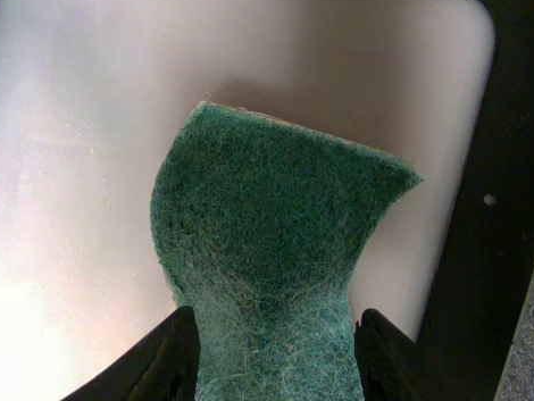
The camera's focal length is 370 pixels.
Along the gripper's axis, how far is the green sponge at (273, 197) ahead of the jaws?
0.023 meters

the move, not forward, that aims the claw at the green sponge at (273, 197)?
left: 0.000 meters; up: 0.026 meters

